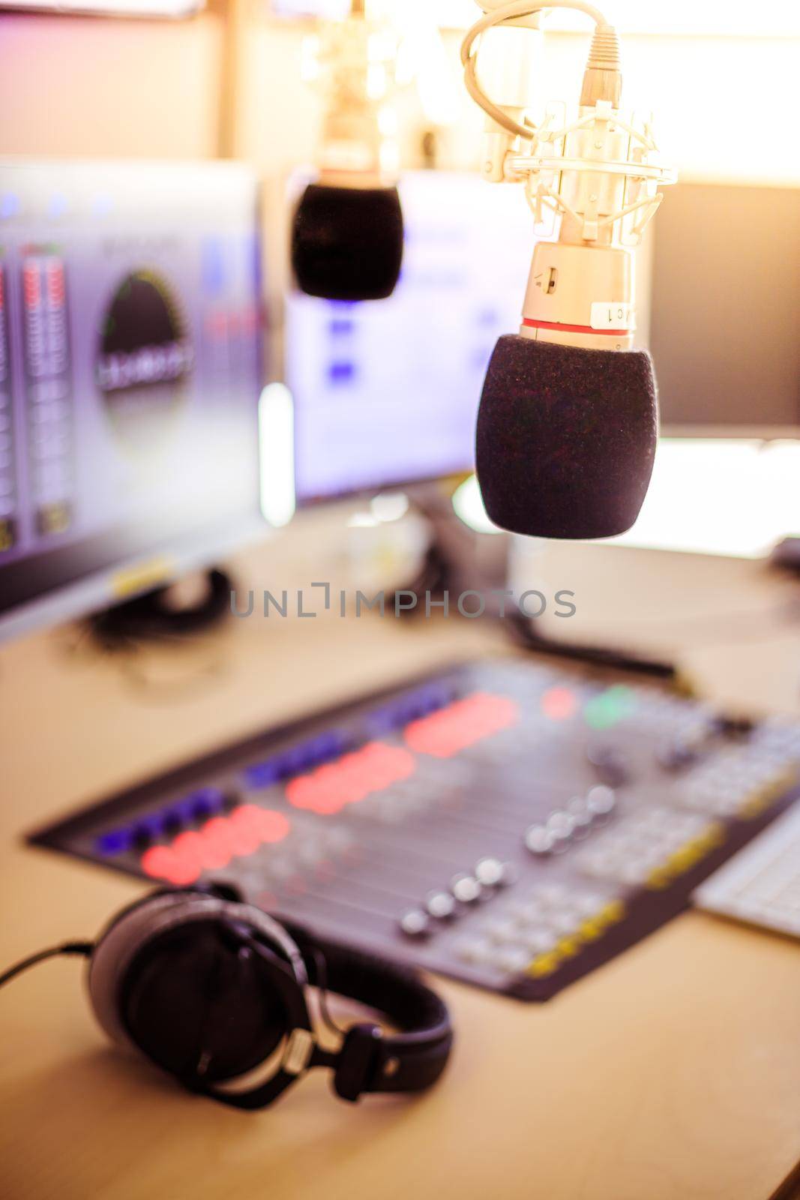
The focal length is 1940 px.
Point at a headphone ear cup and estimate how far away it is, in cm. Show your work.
Location: (202, 1003)
Opposite edges: (142, 947), (263, 1061)
Span in pixels = sqrt((263 - 142)^2 + (1061 - 947)^2) = 166 px
True span ≈ 8.4 cm
Depth = focal length * true span / span in pixels = 1940 * 8.4 / 166 = 98.2 cm
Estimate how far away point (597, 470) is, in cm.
87.1
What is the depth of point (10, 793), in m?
1.276
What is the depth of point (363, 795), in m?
1.269
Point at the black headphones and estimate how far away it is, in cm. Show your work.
Location: (253, 1002)
Opposite edges: (66, 952), (447, 1053)
Span in pixels = sqrt((447 - 66)^2 + (1053 - 952)^2) = 394 px
True span ≈ 20.1 cm
Depth = focal length * true span / span in pixels = 1940 * 20.1 / 394 = 99.0 cm
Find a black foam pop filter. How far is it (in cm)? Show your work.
Location: (566, 438)
Opposite edges: (561, 537), (569, 347)
Span in pixels = sqrt((569 - 561)^2 + (537 - 347)^2) = 190 px
True span ≈ 8.5 cm
Depth = focal length * true span / span in pixels = 1940 * 8.5 / 190 = 86.8 cm
